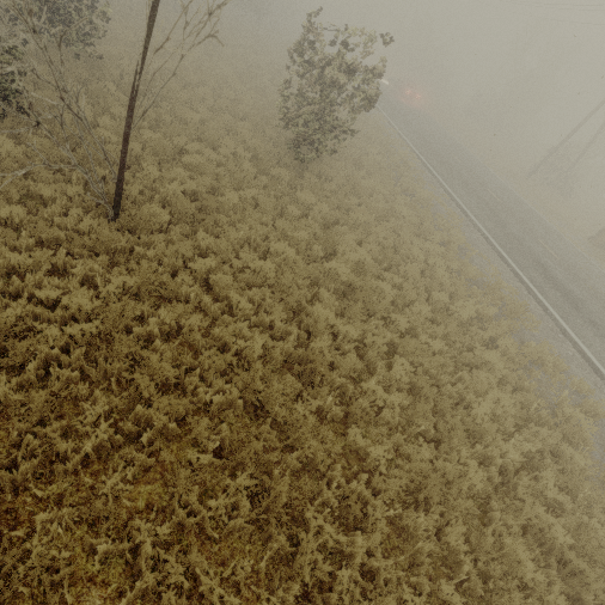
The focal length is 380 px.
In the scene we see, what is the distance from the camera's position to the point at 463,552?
590cm

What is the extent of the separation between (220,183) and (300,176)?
4.39 metres

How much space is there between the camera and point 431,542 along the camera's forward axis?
18.5 ft

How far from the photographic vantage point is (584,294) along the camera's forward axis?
1541 centimetres

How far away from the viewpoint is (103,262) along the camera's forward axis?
6.92 metres

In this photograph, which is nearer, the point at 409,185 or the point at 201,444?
the point at 201,444

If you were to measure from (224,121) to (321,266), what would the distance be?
849 centimetres

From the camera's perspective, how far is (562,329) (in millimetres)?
12822

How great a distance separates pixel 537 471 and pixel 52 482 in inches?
318

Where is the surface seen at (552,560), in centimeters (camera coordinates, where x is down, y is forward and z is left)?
(401, 657, -390)

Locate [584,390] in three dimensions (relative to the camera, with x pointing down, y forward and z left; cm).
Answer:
(221, 1051, -720)

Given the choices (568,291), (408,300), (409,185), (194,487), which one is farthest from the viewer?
(409,185)

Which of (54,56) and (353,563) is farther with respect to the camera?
(54,56)

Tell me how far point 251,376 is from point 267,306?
6.02 feet

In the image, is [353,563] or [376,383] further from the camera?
[376,383]

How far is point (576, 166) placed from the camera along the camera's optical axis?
32153 millimetres

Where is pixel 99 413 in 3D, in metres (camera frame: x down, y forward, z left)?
(1.47, 5.07, 2.72)

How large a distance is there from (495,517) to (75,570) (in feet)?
20.2

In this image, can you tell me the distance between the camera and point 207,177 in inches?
411

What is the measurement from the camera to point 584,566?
20.8 ft

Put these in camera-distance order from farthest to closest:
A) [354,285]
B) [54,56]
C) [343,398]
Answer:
1. [54,56]
2. [354,285]
3. [343,398]

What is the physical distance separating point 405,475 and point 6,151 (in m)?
10.2

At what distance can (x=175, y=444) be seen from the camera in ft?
18.1
